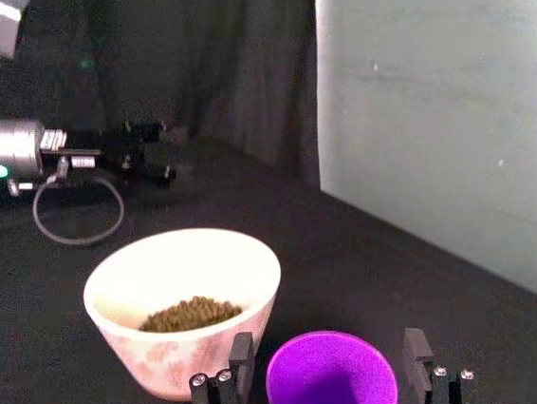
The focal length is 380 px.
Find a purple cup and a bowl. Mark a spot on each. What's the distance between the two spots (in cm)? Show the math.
Purple cup: at (325, 375), depth ≈ 21.8 cm
Bowl: at (222, 265), depth ≈ 32.7 cm
Gap across the image ≈ 9.6 cm
Depth gap = 32.7 - 21.8 = 10.9 cm
Total distance = sqrt(gap across the image^2 + depth gap^2) = sqrt(9.6^2 + 10.9^2) = 14.5 cm
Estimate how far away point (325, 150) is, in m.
1.042
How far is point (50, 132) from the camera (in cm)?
39.5
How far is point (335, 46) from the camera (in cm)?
92.2
